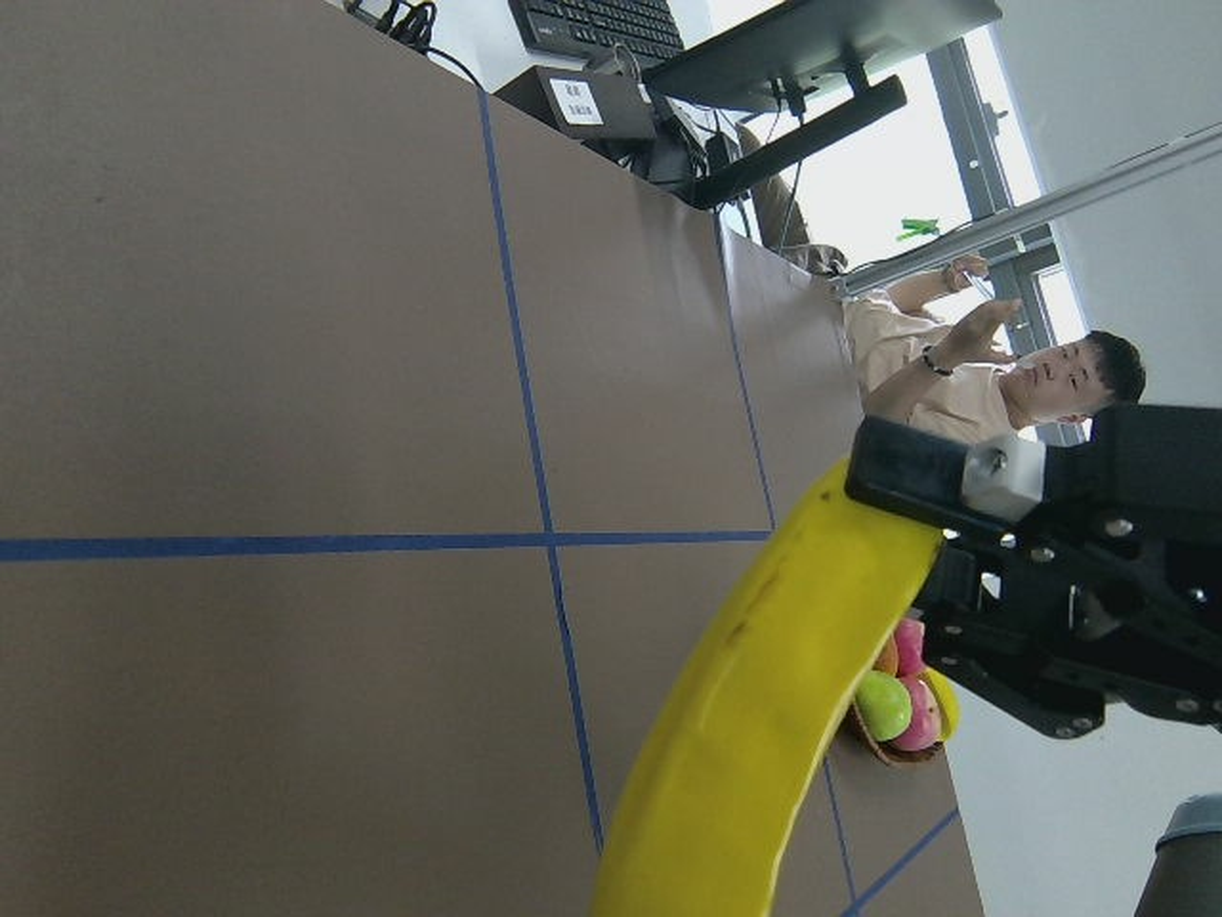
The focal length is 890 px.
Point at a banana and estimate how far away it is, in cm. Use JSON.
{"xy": [739, 736], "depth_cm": 19.7}
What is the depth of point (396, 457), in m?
0.58
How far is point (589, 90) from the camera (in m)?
1.00
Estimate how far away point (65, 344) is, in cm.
43.1
